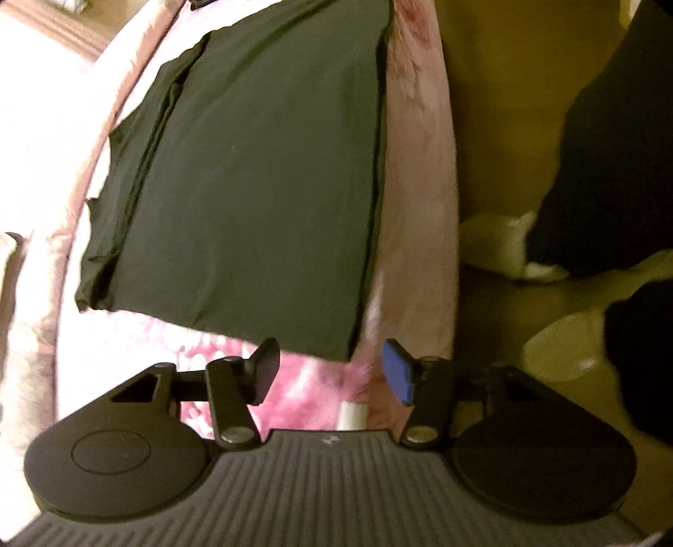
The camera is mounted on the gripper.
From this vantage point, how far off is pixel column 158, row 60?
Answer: The depth is 62.3 centimetres.
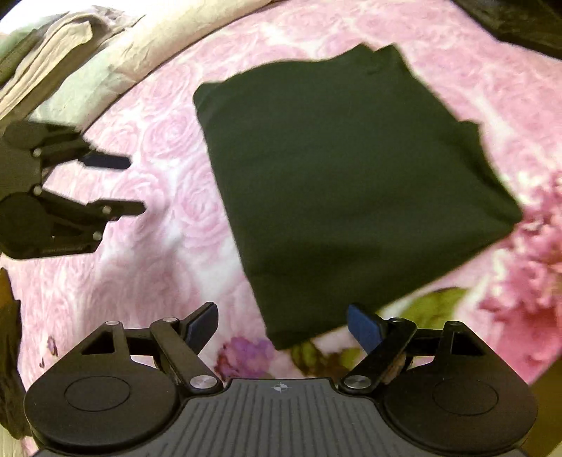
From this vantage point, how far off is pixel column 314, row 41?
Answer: The depth is 27.9 centimetres.
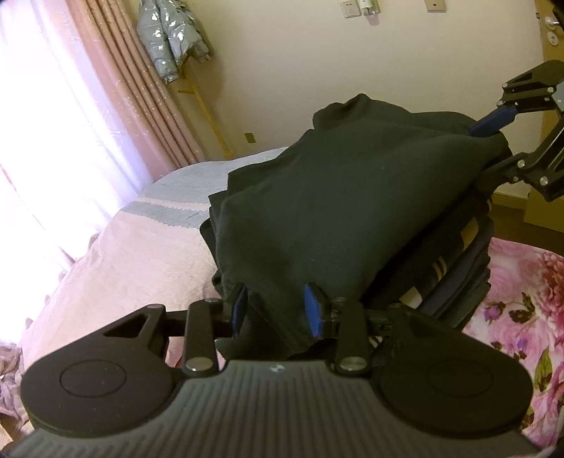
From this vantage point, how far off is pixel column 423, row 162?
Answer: The depth is 15.1 centimetres.
